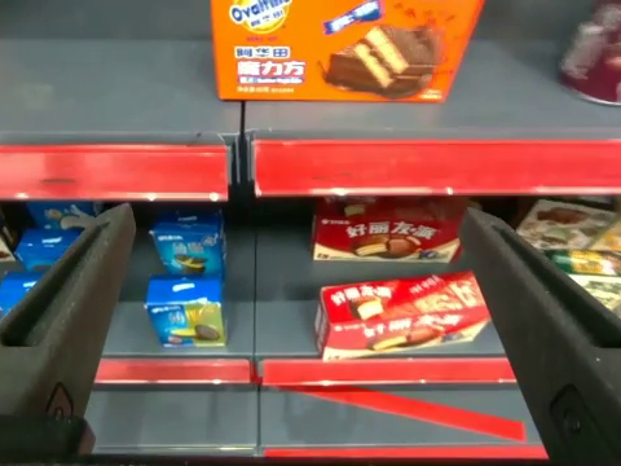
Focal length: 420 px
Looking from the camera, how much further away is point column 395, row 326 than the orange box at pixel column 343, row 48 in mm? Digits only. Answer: 282
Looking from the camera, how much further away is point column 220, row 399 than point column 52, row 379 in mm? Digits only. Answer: 885
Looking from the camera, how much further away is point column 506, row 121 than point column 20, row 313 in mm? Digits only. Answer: 246
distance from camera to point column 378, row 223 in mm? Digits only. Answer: 667
